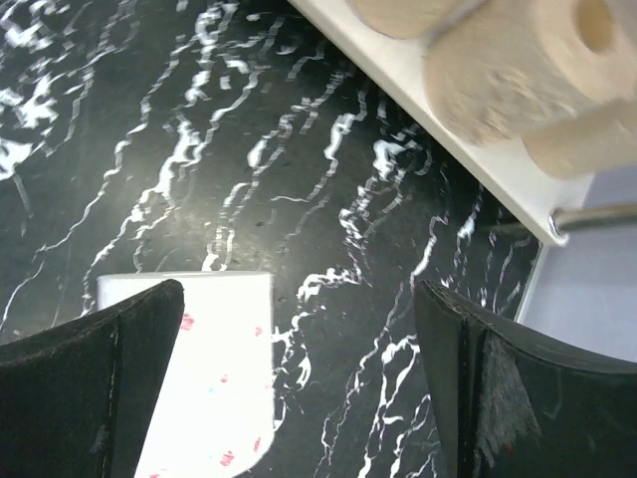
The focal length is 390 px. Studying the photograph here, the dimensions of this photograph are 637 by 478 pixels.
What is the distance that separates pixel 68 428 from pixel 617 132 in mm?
372

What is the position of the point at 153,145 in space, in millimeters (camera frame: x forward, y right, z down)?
(305, -130, -76)

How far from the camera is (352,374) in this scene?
0.365m

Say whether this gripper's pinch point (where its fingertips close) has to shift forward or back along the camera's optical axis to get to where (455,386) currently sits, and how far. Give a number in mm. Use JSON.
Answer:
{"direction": "back", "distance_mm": 43}

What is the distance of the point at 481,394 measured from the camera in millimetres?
91

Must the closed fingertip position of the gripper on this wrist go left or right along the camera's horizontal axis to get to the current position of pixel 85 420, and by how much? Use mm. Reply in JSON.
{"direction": "left", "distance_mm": 42}

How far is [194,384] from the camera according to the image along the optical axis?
21.0 cm

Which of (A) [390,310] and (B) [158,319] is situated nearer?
(B) [158,319]

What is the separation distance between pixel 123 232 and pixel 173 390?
0.467ft

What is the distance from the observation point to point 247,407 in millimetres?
228

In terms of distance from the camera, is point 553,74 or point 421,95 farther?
point 421,95

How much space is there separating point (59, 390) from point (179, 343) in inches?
5.42

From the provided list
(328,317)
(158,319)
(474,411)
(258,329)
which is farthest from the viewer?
(328,317)

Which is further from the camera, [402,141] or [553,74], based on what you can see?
[402,141]

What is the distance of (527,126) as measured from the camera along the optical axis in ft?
0.953

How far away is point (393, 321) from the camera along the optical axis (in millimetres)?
385

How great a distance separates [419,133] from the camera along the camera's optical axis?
40.7 cm

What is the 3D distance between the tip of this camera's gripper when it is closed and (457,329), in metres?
0.064

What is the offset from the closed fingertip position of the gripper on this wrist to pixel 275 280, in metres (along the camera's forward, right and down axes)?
(0.191, -0.030, 0.016)

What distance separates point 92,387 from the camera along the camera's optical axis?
0.085 meters

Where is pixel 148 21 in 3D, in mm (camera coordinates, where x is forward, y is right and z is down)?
(307, -135, -175)

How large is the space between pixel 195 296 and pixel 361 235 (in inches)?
7.76

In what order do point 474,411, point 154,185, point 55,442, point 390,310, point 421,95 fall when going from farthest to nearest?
point 390,310 → point 421,95 → point 154,185 → point 474,411 → point 55,442

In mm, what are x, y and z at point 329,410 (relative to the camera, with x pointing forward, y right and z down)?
(354, 10, 153)

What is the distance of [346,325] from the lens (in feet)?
1.196

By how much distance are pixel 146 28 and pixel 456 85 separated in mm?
247

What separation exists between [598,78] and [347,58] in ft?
0.689
